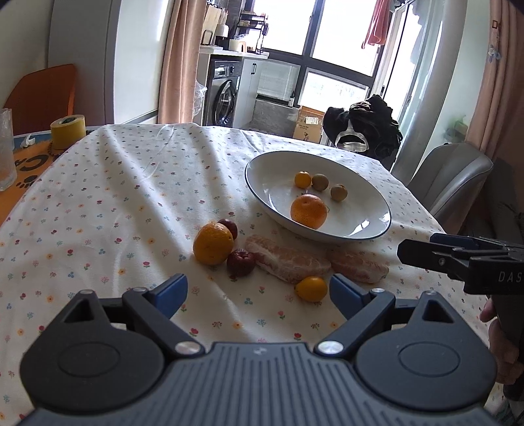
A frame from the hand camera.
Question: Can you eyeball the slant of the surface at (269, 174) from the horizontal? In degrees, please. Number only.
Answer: 38

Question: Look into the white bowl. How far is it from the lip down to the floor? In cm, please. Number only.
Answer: 3.3

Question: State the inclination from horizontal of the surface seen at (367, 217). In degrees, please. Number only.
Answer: 43

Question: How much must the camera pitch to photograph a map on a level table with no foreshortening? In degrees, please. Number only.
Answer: 54

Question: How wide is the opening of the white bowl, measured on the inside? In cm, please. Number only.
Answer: 19.4

